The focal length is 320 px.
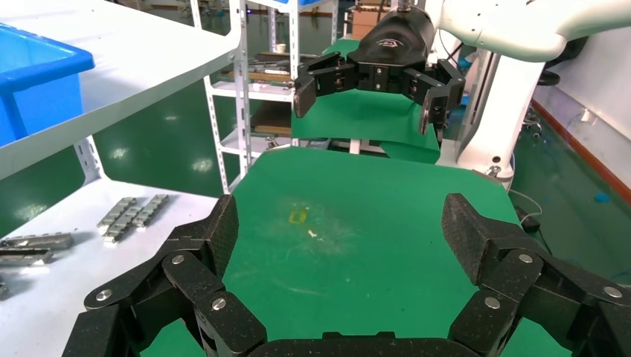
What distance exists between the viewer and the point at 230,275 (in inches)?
20.93
